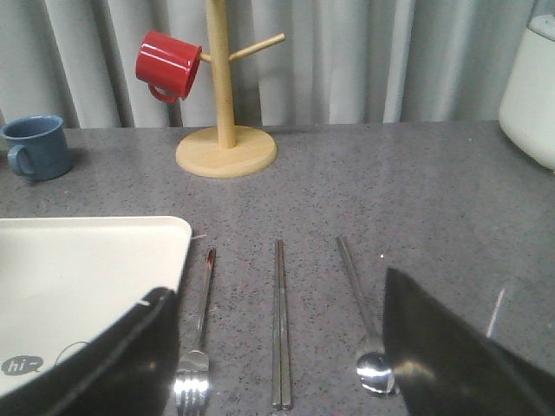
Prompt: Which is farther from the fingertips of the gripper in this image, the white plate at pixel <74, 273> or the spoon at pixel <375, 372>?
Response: the white plate

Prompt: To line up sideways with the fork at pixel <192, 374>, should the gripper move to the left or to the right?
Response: left

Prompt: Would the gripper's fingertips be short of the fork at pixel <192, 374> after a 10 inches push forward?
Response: no

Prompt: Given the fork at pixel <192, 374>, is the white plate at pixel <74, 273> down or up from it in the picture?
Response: up

